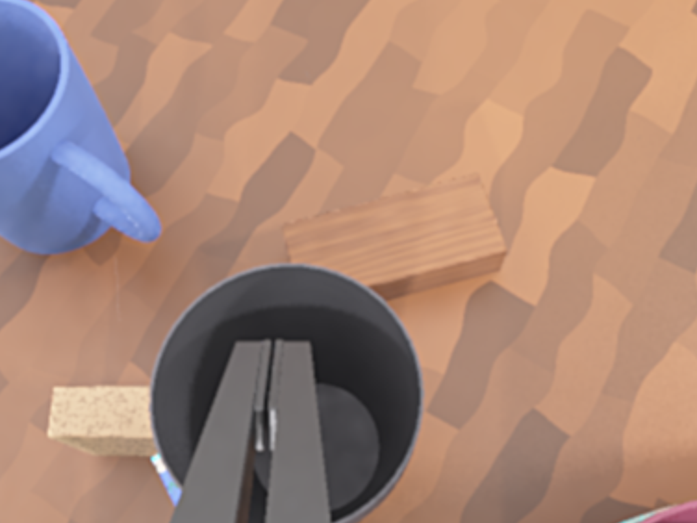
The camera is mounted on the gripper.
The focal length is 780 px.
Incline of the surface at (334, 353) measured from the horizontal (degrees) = 80
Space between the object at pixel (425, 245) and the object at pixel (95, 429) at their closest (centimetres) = 7
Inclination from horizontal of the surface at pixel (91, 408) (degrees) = 0
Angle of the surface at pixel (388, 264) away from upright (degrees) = 90
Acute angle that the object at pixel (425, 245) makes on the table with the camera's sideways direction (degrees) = 15
